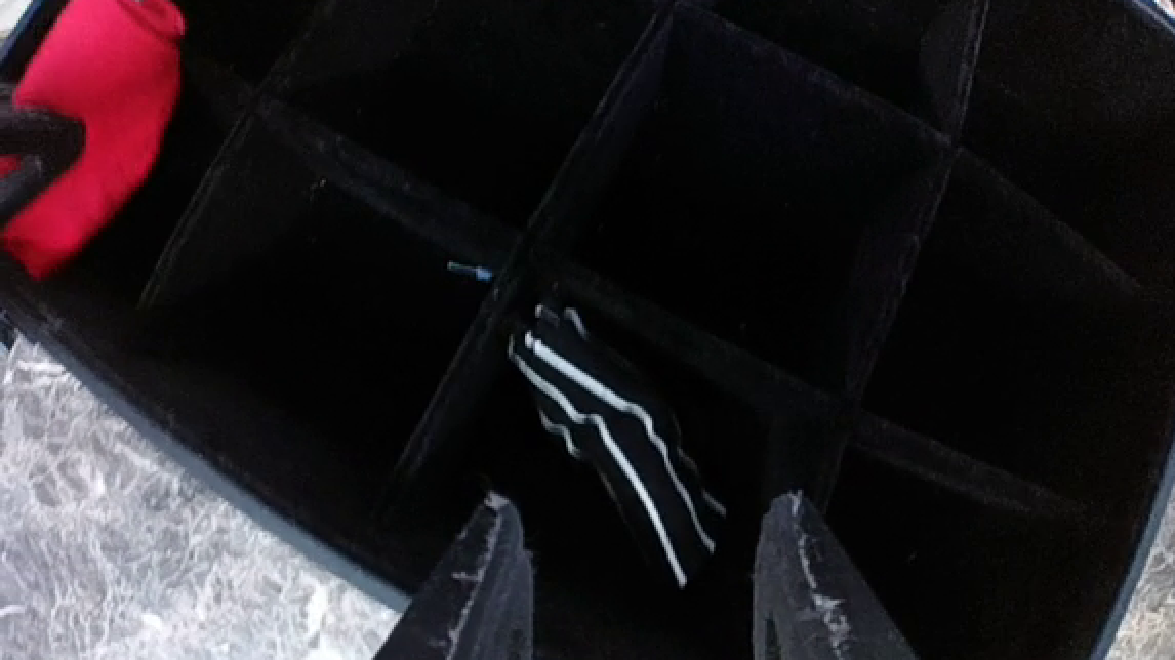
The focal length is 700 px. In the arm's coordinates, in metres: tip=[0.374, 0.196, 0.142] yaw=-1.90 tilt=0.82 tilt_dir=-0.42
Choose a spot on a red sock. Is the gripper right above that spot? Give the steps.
Red sock: at (107, 70)
Where the gripper would land: (610, 483)
Gap right in the picture ≈ -0.136 m
Gap up in the picture ≈ 0.097 m
Picture right, in the arm's axes = (cos(yaw), sin(yaw)) = (cos(-1.90), sin(-1.90)) = (-0.323, -0.946)
Picture up, in the arm's axes = (-sin(yaw), cos(yaw)) = (0.946, -0.323)
Move = gap right * picture right + gap up * picture up = -0.136 * (-0.323, -0.946) + 0.097 * (0.946, -0.323) = (0.136, 0.097) m
Goal = tip + move = (0.374, 0.196) + (0.136, 0.097) = (0.510, 0.293) m
Distance to move = sqrt(0.136^2 + 0.097^2) = 0.167 m
Lined up (within 0.02 m)? 0.167 >= 0.02, so no
